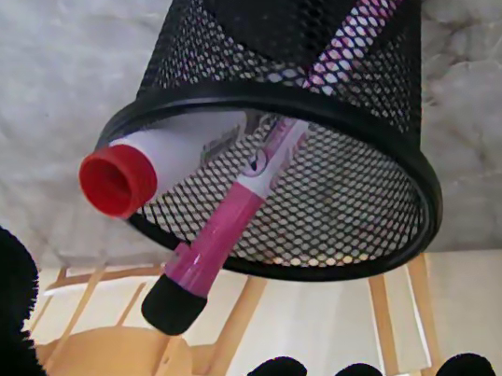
(1) Judging by the image, how wide do you think the red cap located at column 118, row 183 is (centimetres)?
Solution: 1.5 centimeters.
(2) Find which of the pink pen located at column 177, row 298 and the red cap located at column 118, row 183 lies farther from the camera.
Solution: The pink pen.
